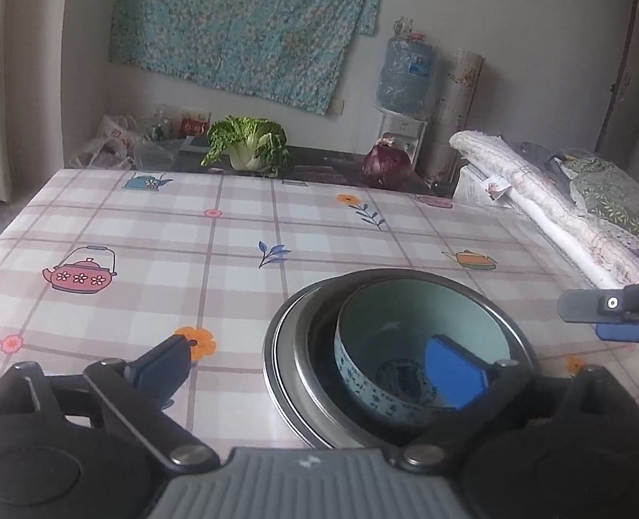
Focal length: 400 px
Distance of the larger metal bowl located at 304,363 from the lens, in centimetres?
22.7
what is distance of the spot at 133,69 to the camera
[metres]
1.771
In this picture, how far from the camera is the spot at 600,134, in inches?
82.1
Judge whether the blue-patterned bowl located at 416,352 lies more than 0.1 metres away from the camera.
yes
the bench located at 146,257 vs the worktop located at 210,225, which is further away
worktop
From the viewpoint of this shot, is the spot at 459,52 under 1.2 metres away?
no
